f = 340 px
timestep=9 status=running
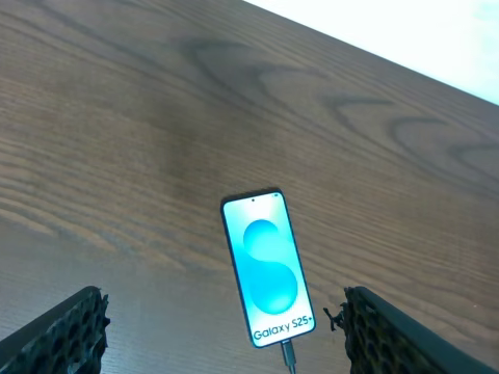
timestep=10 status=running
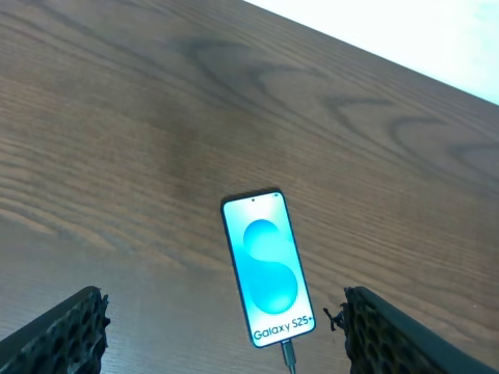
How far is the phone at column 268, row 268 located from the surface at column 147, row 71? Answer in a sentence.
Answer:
It comes to 26.2 cm.
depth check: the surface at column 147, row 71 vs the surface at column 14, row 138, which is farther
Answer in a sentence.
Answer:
The surface at column 147, row 71 is further away.
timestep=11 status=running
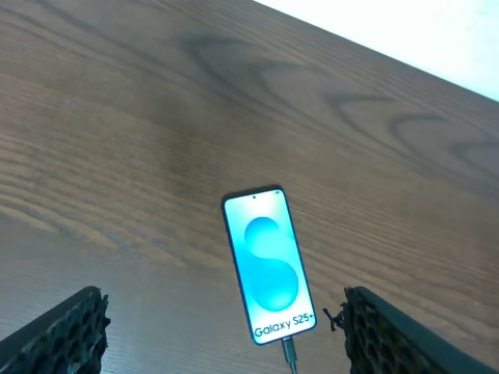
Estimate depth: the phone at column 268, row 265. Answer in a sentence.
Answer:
The depth is 36.7 cm.
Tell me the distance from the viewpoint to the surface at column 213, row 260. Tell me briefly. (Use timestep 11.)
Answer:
Approximately 35.9 cm.
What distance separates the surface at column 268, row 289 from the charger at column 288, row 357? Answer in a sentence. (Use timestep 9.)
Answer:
I'd say 7.4 cm.
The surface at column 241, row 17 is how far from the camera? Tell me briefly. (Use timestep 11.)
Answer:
Roughly 43.4 cm from the viewpoint.
